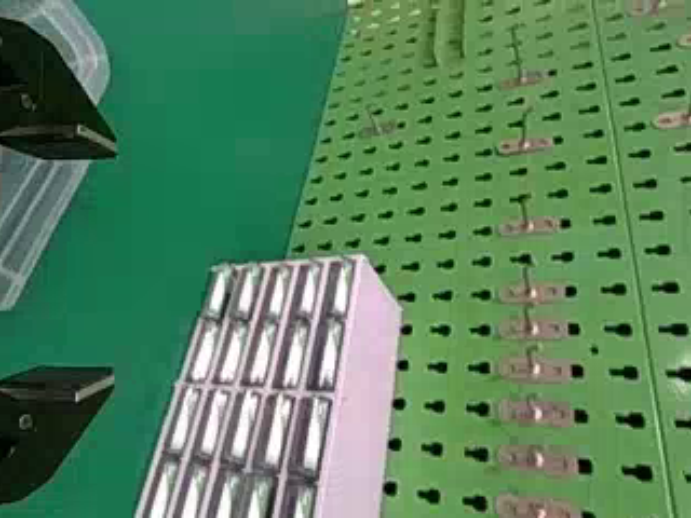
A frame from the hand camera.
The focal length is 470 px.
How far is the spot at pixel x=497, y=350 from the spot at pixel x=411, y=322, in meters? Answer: 0.118 m.
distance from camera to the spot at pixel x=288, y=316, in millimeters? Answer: 535 mm.
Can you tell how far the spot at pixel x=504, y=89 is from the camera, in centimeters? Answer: 80.3 cm.
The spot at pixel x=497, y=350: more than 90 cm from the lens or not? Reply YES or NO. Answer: NO.
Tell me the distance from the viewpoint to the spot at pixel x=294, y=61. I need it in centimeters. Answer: 87.7 cm.
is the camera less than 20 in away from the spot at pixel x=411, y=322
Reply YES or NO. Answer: NO.
